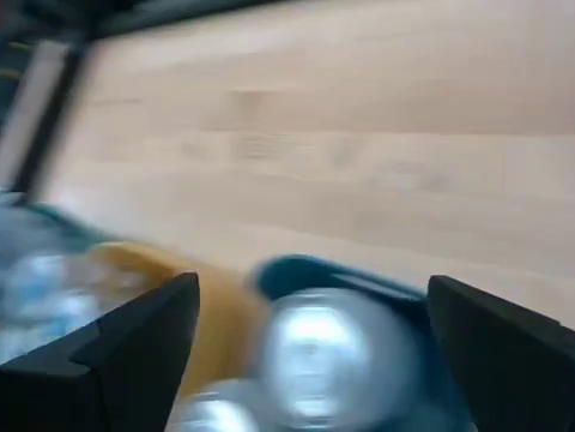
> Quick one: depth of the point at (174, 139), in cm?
45.9 centimetres or so.
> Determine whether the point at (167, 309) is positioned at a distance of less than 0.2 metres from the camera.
yes
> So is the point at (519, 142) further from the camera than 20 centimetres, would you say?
yes
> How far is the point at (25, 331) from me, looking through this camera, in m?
0.257 metres from the camera.
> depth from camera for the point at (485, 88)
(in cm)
29.2 centimetres from the camera.
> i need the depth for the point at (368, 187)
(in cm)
About 31.6 centimetres.
